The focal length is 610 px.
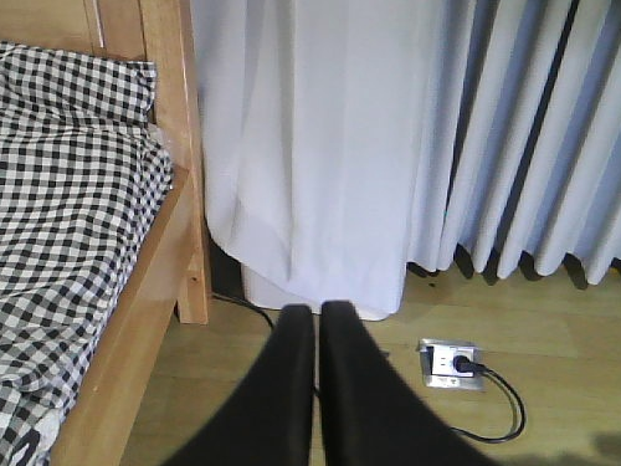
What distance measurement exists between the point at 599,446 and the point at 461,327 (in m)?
0.345

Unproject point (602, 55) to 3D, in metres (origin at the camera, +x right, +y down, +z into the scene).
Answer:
(0.557, -0.339, 1.158)

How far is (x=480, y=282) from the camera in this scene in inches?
59.16

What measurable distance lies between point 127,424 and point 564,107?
37.19 inches

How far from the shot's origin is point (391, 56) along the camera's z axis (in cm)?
103.5

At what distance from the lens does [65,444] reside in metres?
0.666

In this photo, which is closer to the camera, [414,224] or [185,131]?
[185,131]

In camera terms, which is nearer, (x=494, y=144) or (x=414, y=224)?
(x=494, y=144)

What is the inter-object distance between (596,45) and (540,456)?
0.765 metres

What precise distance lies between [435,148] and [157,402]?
738 millimetres

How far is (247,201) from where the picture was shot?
1168 millimetres

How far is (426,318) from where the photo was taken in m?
1.401

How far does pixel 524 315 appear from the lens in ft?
4.668

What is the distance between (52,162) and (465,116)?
791 millimetres

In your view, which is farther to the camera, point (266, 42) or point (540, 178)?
point (540, 178)

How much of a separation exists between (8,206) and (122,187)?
0.140 meters

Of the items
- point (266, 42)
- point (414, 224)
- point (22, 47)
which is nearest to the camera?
point (22, 47)

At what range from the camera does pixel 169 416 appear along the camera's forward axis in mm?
1177

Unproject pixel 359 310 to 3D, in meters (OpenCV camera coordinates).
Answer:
(0.106, 0.166, 1.344)

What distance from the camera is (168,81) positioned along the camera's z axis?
994 mm

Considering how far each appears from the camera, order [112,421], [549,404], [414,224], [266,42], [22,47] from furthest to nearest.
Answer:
[414,224] → [549,404] → [266,42] → [22,47] → [112,421]

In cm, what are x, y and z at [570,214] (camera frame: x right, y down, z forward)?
(57.3, -4.2, 135.9)

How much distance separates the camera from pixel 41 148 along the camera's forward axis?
33.17 inches
